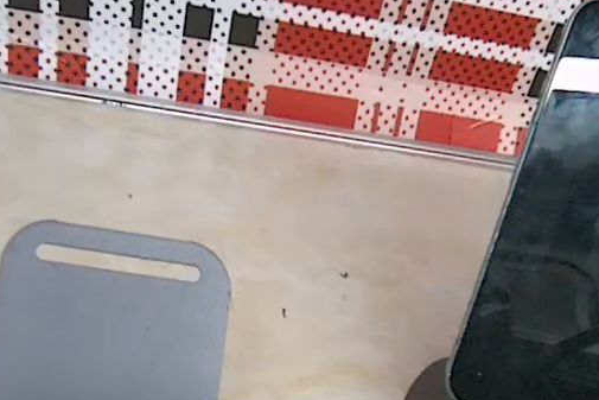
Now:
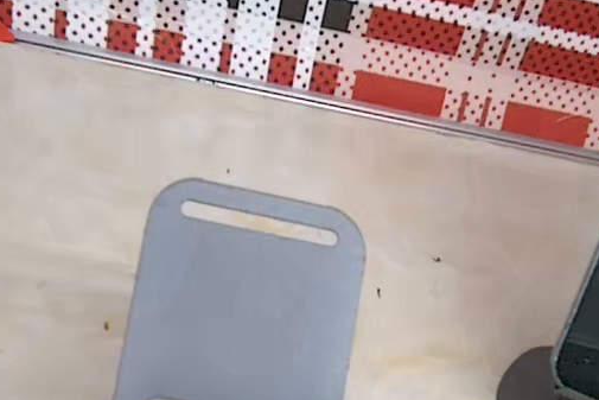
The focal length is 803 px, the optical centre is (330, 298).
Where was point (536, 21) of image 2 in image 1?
[442, 31]
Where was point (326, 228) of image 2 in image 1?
[189, 264]
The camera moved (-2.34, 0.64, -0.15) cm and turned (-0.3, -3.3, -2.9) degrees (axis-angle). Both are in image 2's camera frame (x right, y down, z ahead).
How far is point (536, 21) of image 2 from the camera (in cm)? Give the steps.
Match in image 1: (442, 31)
Lens distortion: small, but non-square pixels can throw off triangulation
Depth by eye ≈ 55.9 cm
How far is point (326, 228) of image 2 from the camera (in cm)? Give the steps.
Match in image 1: (189, 264)
Lens distortion: small
Corrected for the turn = (189, 264) rotated by (0.3, 3.3, 2.9) degrees = (238, 254)
Parallax in x = 238 - 326 = -88 px
Pixels from centre = 238 - 330 = -92 px
Depth = (focal length × move right - pixels from centre × move ahead) / parallax = (803 × (-2.34) - (-92) × (-0.15)) / (-88) = (-1879.02 - 13.8) / (-88) = -1892.82 / (-88) = 21.5 cm
